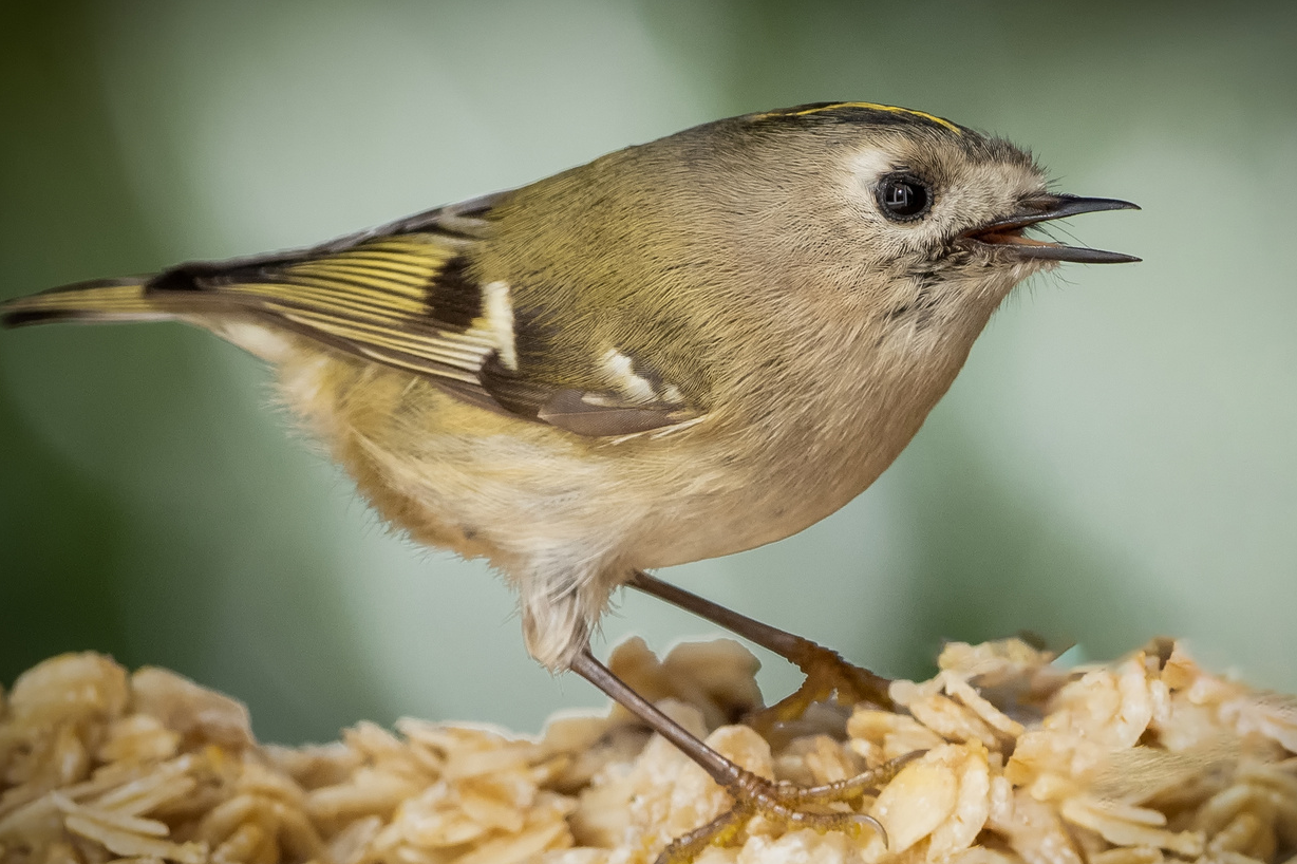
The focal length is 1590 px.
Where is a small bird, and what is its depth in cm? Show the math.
Position in the image: (643, 359)
Opposite edges: (11, 324), (1123, 256)
Size in pixels = sqrt((1123 - 11)^2 + (324 - 256)^2) = 1114 px
Real size: about 8.5 cm
Distance = focal length * real size / size in pixels = 1590 * 8.5 / 1114 = 12.1 cm
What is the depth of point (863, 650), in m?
0.13
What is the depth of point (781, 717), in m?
0.13
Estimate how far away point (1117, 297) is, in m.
0.12
